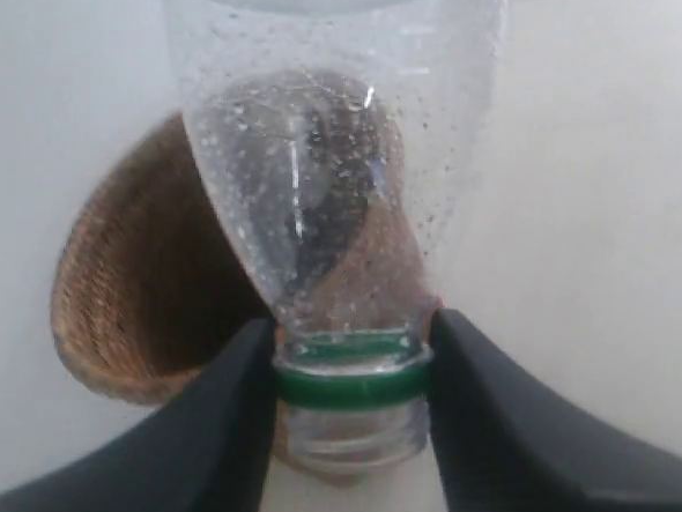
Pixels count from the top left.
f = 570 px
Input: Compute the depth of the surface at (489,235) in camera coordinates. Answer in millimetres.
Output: 555mm
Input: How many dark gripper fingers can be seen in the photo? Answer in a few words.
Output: Two fingers
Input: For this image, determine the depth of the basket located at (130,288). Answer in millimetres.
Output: 457mm
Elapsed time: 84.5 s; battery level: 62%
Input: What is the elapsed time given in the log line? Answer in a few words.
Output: 84.5 s
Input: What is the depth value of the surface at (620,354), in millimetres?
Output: 444mm
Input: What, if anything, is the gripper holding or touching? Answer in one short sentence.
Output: The gripper is holding a clear bottle with a green band.
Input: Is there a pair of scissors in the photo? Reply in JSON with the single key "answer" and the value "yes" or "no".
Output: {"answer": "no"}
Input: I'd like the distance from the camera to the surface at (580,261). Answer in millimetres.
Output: 500mm
